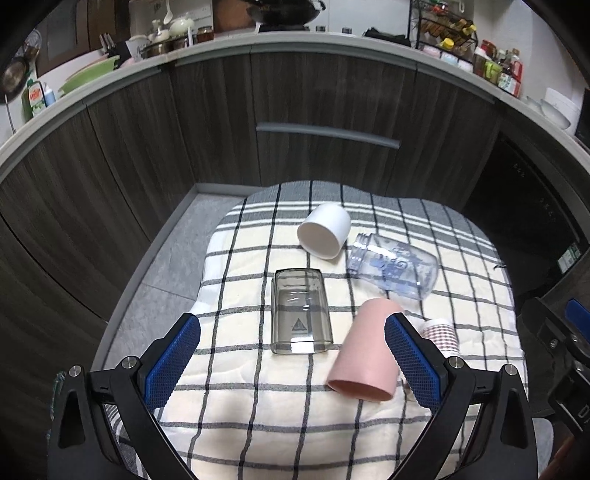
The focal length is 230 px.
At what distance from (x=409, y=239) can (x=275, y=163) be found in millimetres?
749

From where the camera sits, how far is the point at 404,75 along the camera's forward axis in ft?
1.738

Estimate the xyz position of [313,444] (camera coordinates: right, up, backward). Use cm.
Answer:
(2.3, -21.1, -18.0)

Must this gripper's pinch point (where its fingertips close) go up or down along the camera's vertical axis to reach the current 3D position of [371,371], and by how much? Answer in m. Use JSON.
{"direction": "down", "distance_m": 0.074}

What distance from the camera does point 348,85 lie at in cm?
61.8

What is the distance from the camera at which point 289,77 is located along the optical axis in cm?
63.5

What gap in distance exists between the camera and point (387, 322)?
105 mm

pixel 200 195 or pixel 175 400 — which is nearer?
pixel 175 400

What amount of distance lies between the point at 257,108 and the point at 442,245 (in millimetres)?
796

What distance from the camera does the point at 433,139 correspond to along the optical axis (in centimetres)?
67.9

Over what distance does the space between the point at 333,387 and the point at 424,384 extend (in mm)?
179

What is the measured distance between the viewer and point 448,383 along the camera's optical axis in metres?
0.055

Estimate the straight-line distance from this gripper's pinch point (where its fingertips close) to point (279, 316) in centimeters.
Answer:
13.4

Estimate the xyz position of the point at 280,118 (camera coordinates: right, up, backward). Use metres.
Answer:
(-0.047, 0.520, -0.778)

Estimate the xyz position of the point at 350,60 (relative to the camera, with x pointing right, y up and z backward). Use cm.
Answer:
(19.3, 64.0, -54.1)

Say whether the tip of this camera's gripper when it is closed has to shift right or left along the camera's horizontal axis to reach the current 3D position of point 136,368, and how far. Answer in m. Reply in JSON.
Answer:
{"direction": "left", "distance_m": 0.056}

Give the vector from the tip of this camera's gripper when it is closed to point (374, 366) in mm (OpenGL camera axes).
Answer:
(75, -71, -49)

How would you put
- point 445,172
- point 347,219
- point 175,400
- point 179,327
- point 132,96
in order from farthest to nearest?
point 445,172
point 132,96
point 347,219
point 175,400
point 179,327

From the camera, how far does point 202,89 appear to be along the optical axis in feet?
2.284

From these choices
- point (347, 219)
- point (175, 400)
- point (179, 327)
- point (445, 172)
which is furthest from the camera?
point (445, 172)

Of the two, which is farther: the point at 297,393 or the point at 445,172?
the point at 445,172

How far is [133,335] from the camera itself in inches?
27.00

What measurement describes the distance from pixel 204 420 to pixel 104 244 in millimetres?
707

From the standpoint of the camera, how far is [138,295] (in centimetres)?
79.5

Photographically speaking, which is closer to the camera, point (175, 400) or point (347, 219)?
point (175, 400)

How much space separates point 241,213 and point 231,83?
0.657m

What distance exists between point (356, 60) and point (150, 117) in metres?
0.791
